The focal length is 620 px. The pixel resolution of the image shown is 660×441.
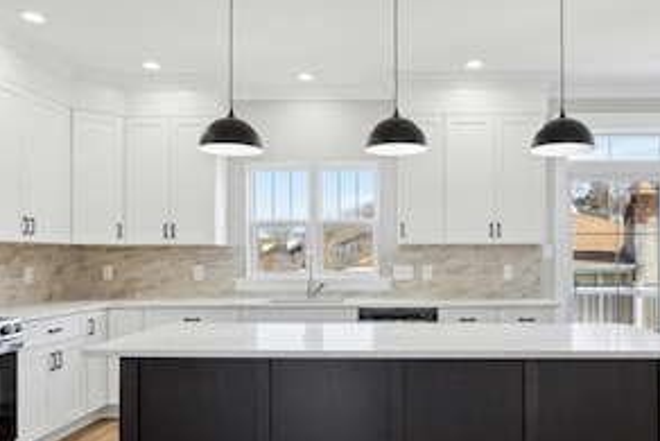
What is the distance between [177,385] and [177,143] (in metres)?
2.93

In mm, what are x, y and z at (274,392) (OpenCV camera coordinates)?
(-226, 756, 2694)

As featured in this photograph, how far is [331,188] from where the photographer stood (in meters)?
5.37

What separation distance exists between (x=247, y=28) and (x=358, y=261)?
6.91 ft

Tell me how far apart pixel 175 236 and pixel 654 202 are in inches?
162

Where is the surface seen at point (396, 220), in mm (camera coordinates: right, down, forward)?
(595, 14, 5237)

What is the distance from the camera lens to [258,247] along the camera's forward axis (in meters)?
5.46

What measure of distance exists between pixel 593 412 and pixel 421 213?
2681 mm

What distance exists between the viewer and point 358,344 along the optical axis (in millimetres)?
2629

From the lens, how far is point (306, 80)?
5.22 m

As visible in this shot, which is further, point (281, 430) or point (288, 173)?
point (288, 173)

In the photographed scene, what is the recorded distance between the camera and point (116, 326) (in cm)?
484

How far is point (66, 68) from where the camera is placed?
200 inches

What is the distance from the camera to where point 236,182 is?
5481mm

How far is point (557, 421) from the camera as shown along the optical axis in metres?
2.53

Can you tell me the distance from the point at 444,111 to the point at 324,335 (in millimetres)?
2722

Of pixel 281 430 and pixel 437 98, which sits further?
pixel 437 98

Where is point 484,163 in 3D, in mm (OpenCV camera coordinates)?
(1290, -450, 4979)

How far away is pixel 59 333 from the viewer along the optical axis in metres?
4.28

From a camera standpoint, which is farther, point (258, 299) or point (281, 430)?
point (258, 299)

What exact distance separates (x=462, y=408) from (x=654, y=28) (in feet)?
9.36
